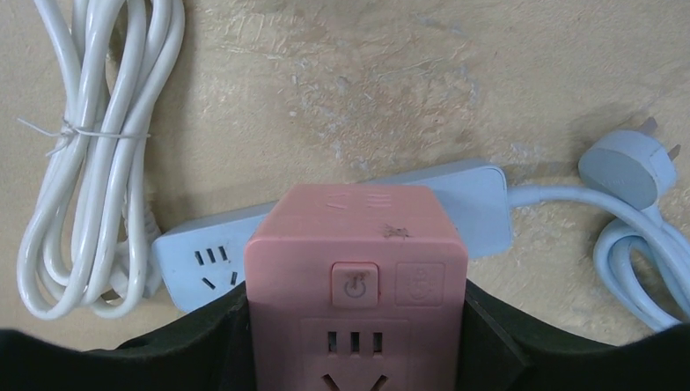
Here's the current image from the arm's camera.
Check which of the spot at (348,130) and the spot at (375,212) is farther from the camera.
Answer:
spot at (348,130)
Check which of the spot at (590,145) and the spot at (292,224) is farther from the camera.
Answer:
spot at (590,145)
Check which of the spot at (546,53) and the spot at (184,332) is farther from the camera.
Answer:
spot at (546,53)
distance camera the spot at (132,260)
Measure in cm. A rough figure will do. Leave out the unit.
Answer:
18
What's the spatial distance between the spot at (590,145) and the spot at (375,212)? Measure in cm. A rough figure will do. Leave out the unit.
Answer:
14
